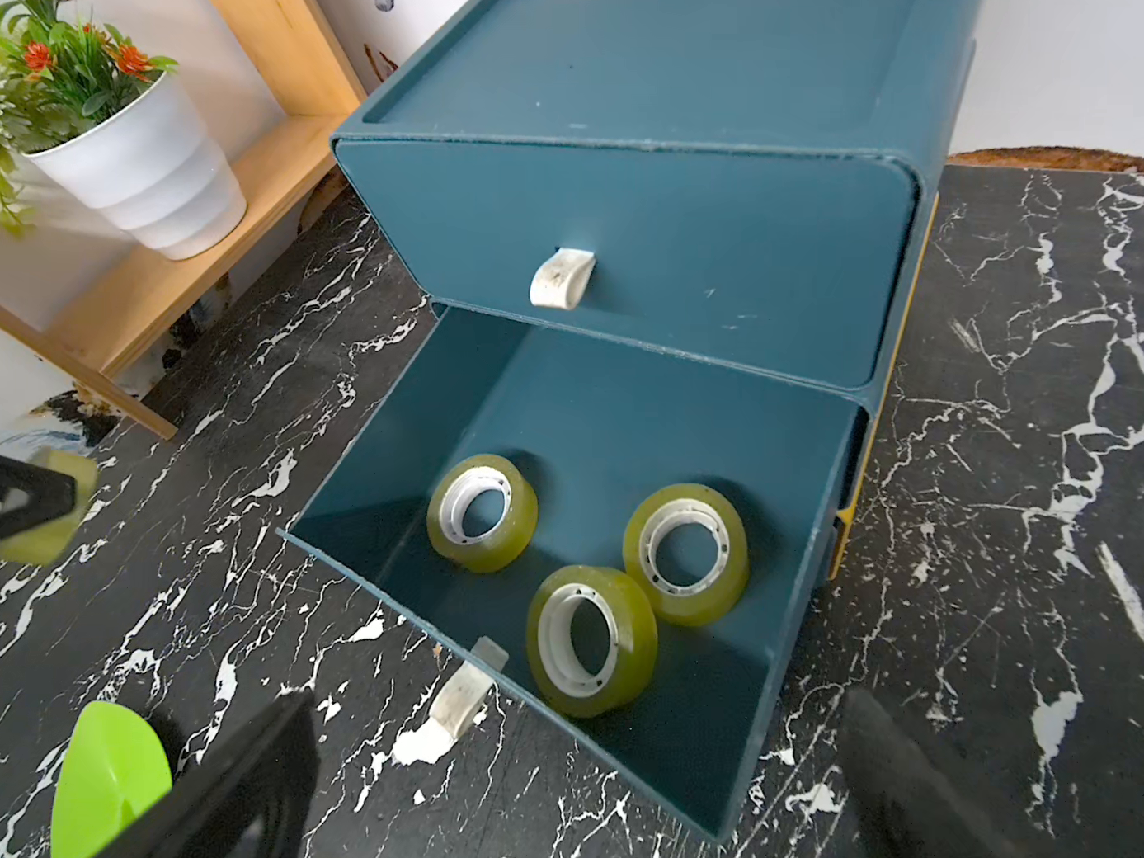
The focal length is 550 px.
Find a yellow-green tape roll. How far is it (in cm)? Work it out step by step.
Position in the image: (581, 690)
Edge pixels: (527, 642), (656, 642)
Size in the image = 656 − 527 = 129 px
Physical size ≈ 4.8 cm
Distance from the camera = focal length × physical size / size in the image = 550 × 4.8 / 129 = 20.5 cm
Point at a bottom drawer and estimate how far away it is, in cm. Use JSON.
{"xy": [608, 419], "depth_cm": 27.2}
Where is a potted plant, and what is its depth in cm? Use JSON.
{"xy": [63, 99], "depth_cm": 44.6}
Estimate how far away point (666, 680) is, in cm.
20.8
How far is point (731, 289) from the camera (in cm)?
15.7
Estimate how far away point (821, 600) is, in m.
0.278
